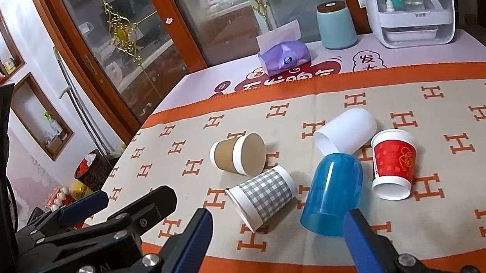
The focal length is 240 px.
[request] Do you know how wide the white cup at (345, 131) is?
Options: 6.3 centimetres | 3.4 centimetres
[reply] 6.3 centimetres
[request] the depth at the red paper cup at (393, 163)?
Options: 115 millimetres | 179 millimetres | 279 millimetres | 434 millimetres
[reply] 279 millimetres
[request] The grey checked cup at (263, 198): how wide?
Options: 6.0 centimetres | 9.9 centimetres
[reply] 6.0 centimetres
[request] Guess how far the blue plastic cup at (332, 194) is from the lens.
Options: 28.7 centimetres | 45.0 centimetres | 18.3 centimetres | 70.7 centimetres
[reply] 28.7 centimetres
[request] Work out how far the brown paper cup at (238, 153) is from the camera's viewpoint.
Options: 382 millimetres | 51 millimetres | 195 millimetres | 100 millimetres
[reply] 382 millimetres
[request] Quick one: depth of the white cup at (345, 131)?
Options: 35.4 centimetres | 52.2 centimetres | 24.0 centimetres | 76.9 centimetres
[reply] 35.4 centimetres
